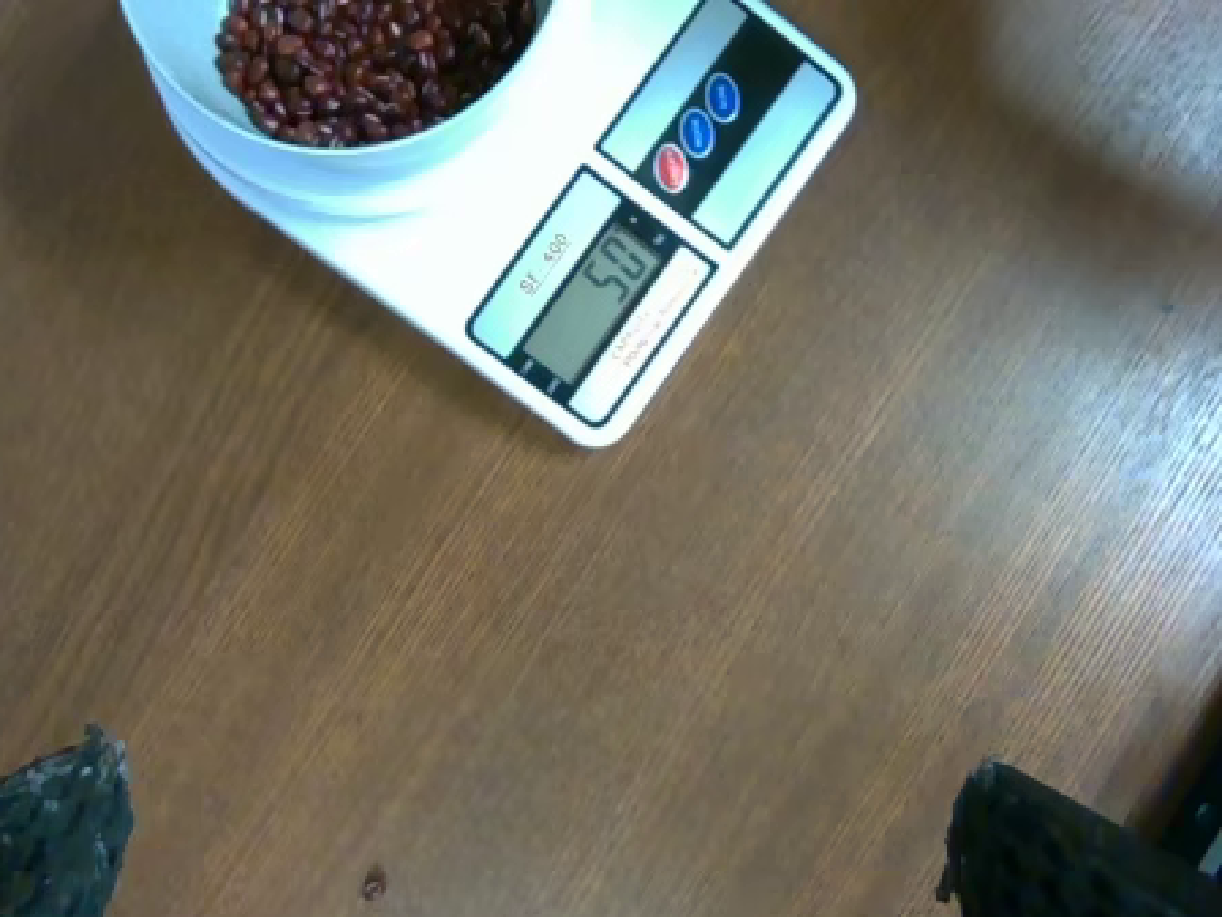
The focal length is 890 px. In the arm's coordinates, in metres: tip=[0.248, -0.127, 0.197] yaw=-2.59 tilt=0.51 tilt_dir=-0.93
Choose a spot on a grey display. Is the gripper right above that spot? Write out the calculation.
Grey display: pixel (621, 268)
Where the gripper would land: (581, 623)
Offset right in the picture: about 0.013 m
Offset up in the picture: about 0.117 m
Picture right, in the arm's axes = (cos(yaw), sin(yaw)) = (cos(-2.59), sin(-2.59)) = (-0.852, -0.524)
Picture up, in the arm's axes = (-sin(yaw), cos(yaw)) = (0.524, -0.852)
Move = offset right * picture right + offset up * picture up = 0.013 * (-0.852, -0.524) + 0.117 * (0.524, -0.852) = (0.050, -0.106) m
Goal = tip + move = (0.248, -0.127) + (0.050, -0.106) = (0.298, -0.233) m
Length of the move = sqrt(0.050^2 + (-0.106)^2) = 0.117 m
Lined up (within 0.02 m)? 0.117 >= 0.02, so no
